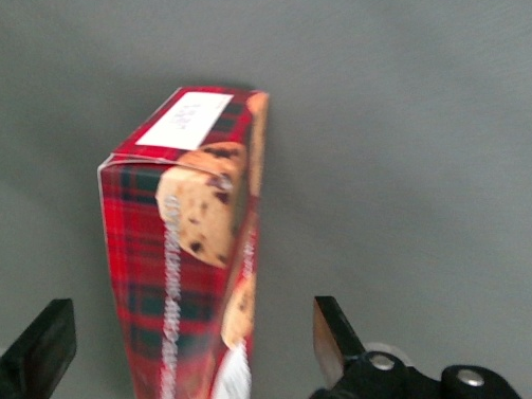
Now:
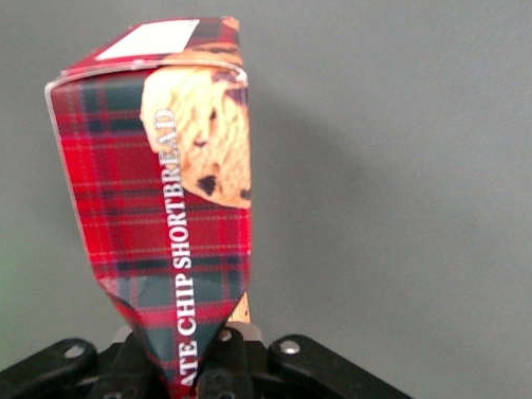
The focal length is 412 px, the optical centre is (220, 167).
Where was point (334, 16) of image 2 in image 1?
out of view
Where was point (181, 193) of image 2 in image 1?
moved
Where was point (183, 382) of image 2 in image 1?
moved
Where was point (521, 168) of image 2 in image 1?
out of view
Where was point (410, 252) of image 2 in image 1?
[427, 199]
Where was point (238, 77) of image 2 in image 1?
moved
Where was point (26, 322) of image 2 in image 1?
out of view
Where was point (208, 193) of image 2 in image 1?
moved
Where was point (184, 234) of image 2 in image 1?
moved
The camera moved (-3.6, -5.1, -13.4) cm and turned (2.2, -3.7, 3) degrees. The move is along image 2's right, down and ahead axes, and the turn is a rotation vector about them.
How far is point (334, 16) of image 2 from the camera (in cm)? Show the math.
Match in image 1: out of view, so can't triangulate
Depth ≈ 27.4 cm
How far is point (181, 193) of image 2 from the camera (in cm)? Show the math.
Match in image 1: it moved, so can't triangulate
Depth ≈ 8.6 cm
